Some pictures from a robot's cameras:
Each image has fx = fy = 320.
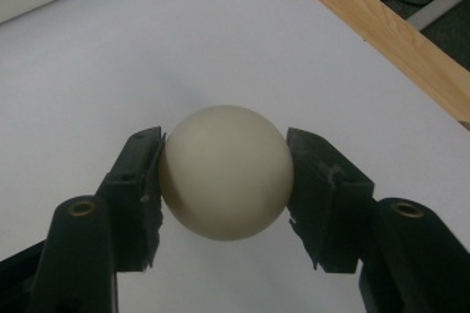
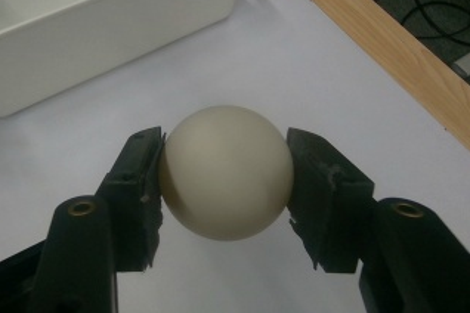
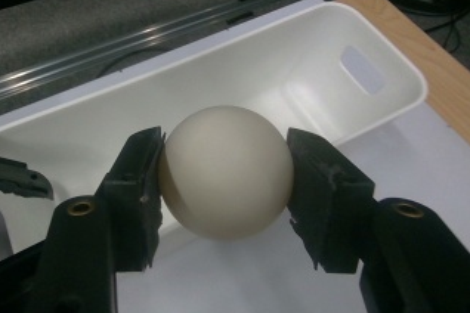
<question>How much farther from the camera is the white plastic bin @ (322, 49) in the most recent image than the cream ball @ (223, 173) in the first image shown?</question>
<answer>179 millimetres</answer>
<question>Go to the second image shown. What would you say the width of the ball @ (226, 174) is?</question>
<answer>37 millimetres</answer>
